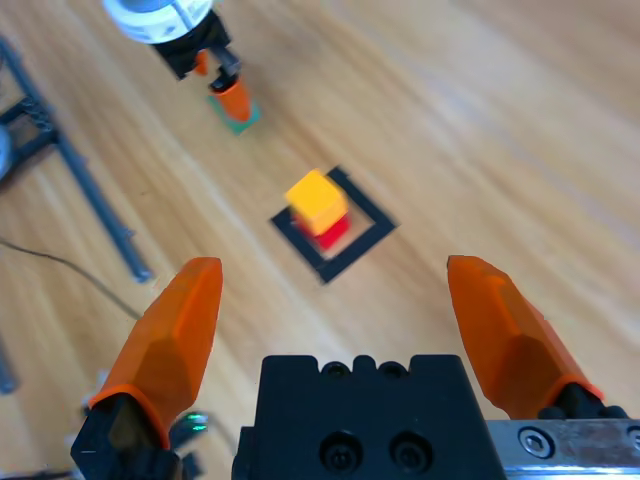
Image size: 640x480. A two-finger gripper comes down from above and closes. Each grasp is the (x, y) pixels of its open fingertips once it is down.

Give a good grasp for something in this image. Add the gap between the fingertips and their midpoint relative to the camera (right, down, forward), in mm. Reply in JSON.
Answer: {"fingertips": [[295, 230], [342, 188]], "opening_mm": 62, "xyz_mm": [-1, -38, 383]}

